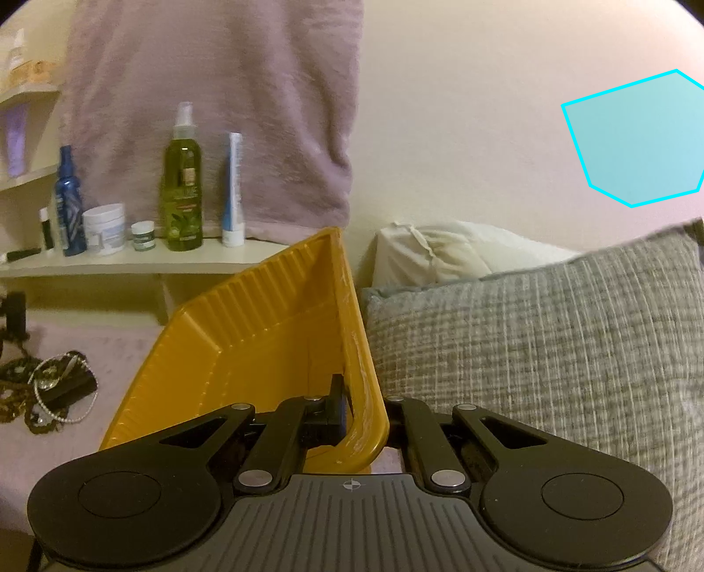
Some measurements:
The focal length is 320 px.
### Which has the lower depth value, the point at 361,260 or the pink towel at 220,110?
It looks like the pink towel at 220,110 is nearer.

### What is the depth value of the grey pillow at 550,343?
22.5 centimeters from the camera.

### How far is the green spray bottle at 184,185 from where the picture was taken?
The depth is 33.1 centimeters.

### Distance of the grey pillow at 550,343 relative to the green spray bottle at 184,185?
approx 40.6 centimeters

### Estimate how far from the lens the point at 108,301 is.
About 42.9 centimeters from the camera.

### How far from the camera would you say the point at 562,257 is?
Roughly 40.2 centimeters.

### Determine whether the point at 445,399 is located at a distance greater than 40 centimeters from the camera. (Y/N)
N

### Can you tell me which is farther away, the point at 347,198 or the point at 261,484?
The point at 347,198 is more distant.

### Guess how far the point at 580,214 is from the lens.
About 51.0 centimeters.

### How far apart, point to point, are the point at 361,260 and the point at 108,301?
The distance is about 42.0 centimeters.

